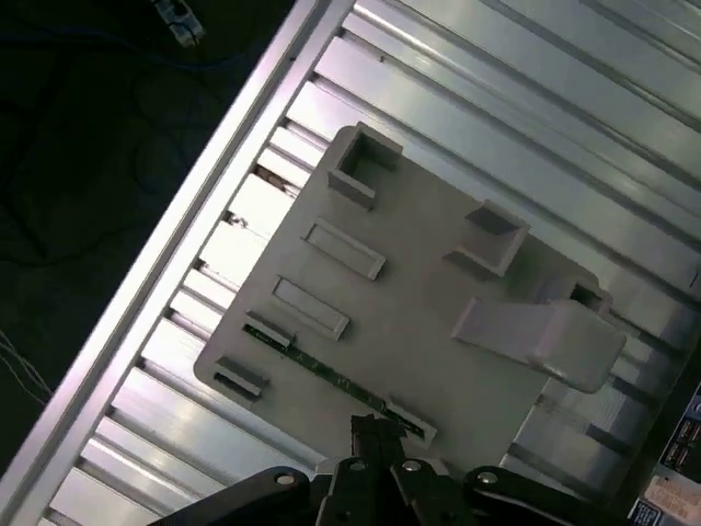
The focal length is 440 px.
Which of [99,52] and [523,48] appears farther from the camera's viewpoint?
[99,52]

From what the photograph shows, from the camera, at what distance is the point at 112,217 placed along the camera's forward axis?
3.657 feet

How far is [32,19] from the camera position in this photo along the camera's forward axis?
111.1cm

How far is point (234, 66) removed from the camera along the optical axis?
1140 millimetres

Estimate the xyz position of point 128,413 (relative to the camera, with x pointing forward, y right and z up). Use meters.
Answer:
(0.302, -0.154, -0.101)

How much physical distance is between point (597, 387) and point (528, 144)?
210 mm

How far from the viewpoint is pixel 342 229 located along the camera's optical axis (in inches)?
11.90

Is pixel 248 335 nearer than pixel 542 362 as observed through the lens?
No

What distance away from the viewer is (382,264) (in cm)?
29.5

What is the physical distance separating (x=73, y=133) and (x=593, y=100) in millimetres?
1223

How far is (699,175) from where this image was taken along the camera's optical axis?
0.320 meters

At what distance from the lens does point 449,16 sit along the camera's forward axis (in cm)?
32.0

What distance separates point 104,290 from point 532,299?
110.5 cm

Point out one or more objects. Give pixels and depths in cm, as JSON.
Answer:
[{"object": "grey fixture plate", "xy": [427, 318], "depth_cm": 30.2}]

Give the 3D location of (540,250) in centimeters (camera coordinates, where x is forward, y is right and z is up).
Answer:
(30.7, 13.6, 1.4)

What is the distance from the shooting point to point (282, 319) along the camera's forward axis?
0.298 metres

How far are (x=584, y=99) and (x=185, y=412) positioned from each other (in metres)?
0.369

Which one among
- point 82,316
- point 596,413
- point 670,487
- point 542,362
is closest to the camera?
point 542,362
